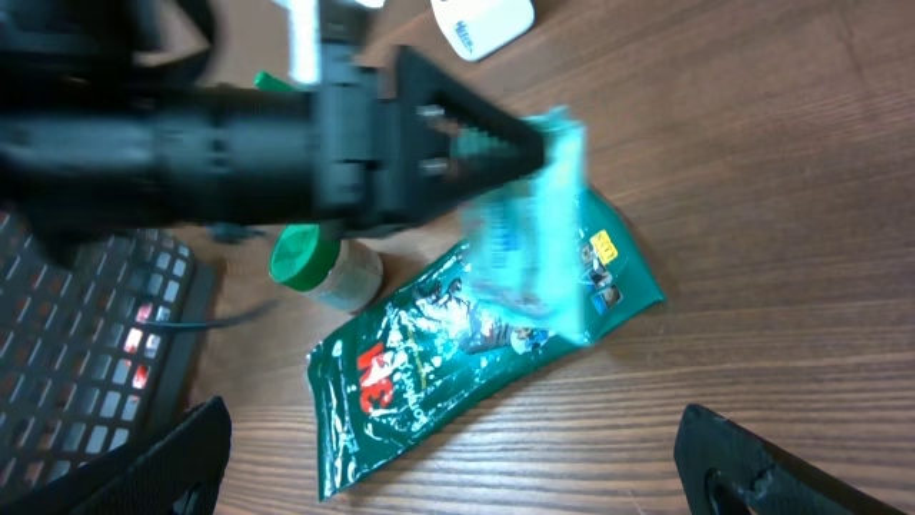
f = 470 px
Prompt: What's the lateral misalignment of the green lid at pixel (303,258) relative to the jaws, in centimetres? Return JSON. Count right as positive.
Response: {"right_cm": -12.3}

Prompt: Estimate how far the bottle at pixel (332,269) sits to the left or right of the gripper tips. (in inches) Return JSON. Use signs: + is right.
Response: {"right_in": -4.0}

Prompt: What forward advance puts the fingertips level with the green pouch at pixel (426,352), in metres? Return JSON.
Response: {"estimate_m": 0.218}

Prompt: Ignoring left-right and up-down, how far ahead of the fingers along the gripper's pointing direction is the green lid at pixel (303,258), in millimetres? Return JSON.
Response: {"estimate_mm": 269}

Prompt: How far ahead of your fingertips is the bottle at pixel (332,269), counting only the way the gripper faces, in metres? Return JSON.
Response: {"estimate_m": 0.273}

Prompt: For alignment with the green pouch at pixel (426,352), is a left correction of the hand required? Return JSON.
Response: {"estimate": true}

